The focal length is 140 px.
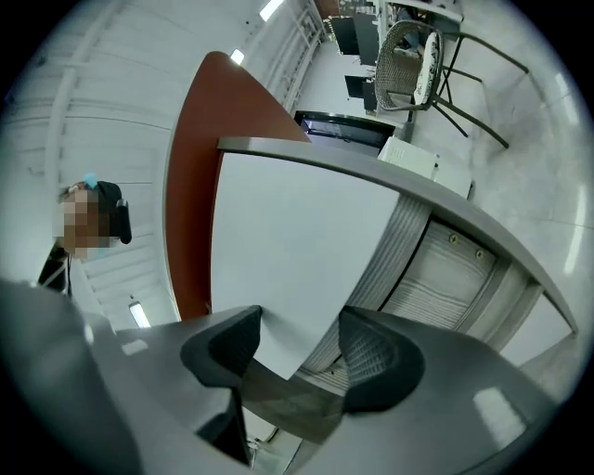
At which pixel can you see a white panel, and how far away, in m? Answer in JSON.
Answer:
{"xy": [297, 232], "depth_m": 0.077}

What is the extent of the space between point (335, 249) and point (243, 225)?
6.2 centimetres

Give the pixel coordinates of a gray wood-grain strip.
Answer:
(395,249)

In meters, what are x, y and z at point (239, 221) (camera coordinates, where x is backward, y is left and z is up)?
(-0.094, 0.040, 0.011)

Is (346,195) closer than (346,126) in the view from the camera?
Yes

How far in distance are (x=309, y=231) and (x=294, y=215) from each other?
1.2 centimetres

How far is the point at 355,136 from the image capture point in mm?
2752

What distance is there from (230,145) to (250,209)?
70mm

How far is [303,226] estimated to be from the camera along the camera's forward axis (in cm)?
7.6

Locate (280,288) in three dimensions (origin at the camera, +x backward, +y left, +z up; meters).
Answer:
(-0.088, 0.011, -0.034)

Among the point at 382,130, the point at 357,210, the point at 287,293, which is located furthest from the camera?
the point at 382,130

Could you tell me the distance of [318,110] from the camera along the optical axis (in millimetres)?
2424

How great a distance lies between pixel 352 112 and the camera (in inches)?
85.87

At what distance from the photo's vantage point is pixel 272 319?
9.5 cm

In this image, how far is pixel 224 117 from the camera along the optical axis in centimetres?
10.9

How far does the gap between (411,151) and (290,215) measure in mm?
767

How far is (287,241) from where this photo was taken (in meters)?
0.081

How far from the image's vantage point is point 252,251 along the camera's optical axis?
9.3 cm

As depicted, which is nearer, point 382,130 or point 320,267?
point 320,267
